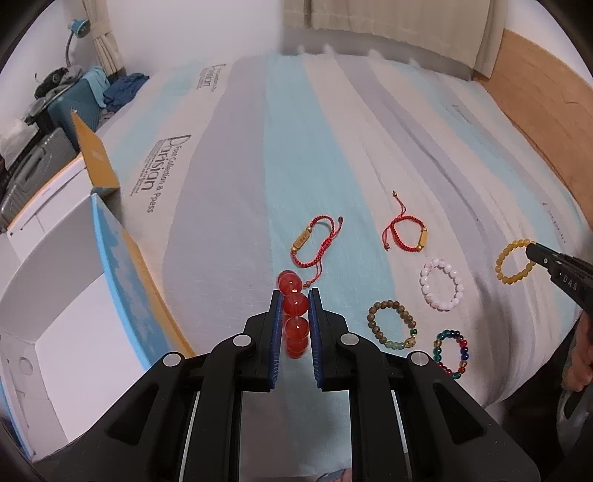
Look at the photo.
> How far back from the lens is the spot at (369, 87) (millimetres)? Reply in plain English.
From where the picture was taken, the spot at (369, 87) is about 630 millimeters away.
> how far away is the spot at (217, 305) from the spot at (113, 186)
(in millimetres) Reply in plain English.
The estimated distance from the spot at (217, 305) to the spot at (113, 186) is 309 millimeters.
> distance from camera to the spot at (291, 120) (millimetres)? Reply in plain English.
The picture puts the spot at (291, 120) at a depth of 476 millimeters.
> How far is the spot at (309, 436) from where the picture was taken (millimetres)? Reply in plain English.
The depth at the spot at (309, 436) is 174 millimeters.
